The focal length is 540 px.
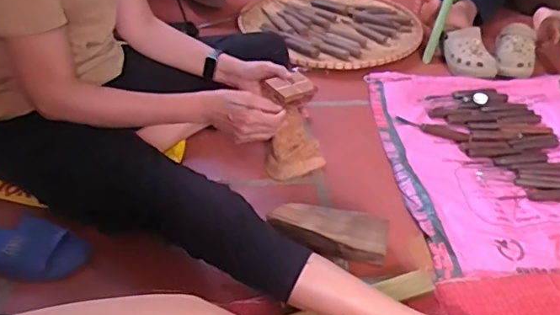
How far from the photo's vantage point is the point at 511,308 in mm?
794

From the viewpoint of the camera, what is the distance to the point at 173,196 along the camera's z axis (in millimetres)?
769

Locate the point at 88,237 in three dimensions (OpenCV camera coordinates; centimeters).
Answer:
(-28.1, 11.8, 79.9)

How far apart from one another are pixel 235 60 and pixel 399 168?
0.377 meters

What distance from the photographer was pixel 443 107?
3.980ft

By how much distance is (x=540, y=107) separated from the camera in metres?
1.209

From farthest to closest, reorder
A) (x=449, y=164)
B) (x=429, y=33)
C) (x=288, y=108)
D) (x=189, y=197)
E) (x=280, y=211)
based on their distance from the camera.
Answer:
1. (x=429, y=33)
2. (x=449, y=164)
3. (x=288, y=108)
4. (x=280, y=211)
5. (x=189, y=197)

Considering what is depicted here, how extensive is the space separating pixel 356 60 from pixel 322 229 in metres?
0.602

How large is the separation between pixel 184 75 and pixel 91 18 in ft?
0.654

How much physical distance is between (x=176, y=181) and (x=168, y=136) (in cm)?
25.5

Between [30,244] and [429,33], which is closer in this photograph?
[30,244]

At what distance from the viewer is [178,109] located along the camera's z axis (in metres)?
0.817

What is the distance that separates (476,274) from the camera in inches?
33.56

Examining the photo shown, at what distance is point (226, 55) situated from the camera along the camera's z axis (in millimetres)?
1010

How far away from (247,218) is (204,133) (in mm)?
370

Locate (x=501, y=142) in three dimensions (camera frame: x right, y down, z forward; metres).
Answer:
(0.461, -0.031, 1.106)

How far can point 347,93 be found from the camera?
4.033 ft

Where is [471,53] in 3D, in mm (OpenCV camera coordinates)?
(463, -252, 1291)

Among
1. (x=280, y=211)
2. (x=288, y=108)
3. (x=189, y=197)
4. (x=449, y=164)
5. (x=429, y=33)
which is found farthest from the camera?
(x=429, y=33)

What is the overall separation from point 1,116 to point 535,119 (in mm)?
1047

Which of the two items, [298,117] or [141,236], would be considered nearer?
[141,236]

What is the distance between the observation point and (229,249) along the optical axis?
0.766 m

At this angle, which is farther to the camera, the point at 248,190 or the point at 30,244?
the point at 248,190
